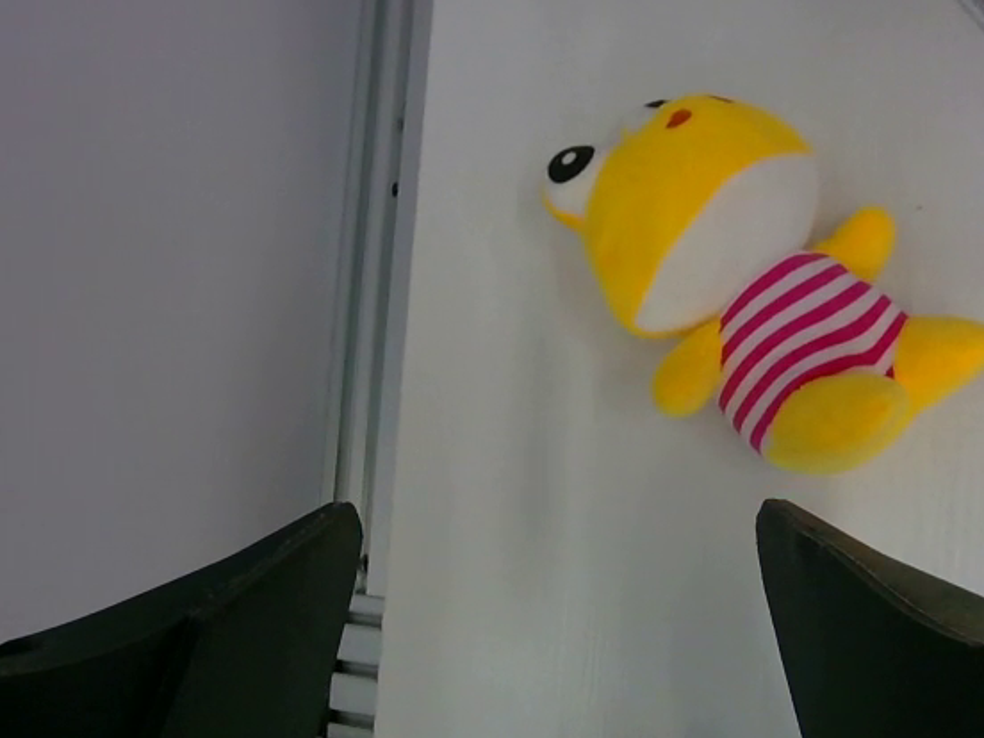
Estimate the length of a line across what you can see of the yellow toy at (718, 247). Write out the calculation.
True span: about 17.3 cm
Edges: (619, 135), (890, 442)
Span in the image = sqrt((890 - 619)^2 + (442 - 135)^2) = 409 px
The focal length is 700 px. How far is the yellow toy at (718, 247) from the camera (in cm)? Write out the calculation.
Depth = focal length * true span / span in the image = 700 * 17.3 / 409 = 29.6 cm
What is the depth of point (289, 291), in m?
0.409
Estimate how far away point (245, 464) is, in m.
0.384
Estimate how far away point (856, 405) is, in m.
0.254
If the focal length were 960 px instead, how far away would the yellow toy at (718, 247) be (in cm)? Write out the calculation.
Depth = focal length * true span / span in the image = 960 * 17.3 / 409 = 40.6 cm
